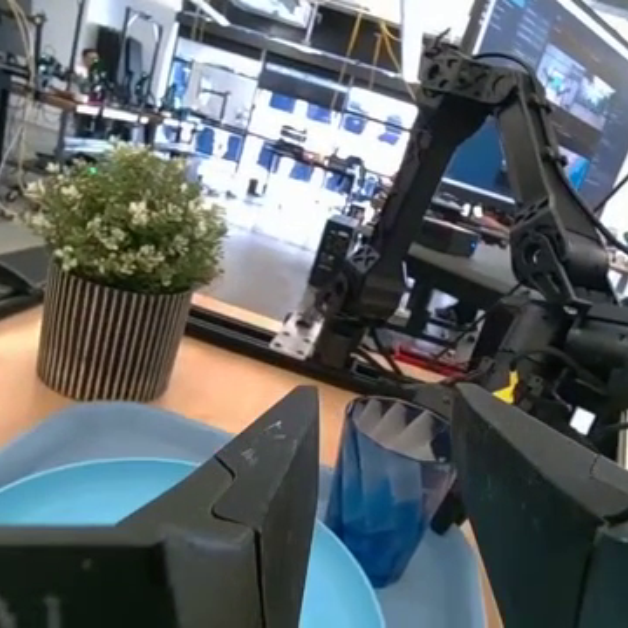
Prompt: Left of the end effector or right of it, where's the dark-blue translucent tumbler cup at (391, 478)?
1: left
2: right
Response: 2

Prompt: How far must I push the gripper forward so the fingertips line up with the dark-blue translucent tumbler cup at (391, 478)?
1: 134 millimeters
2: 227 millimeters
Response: 2

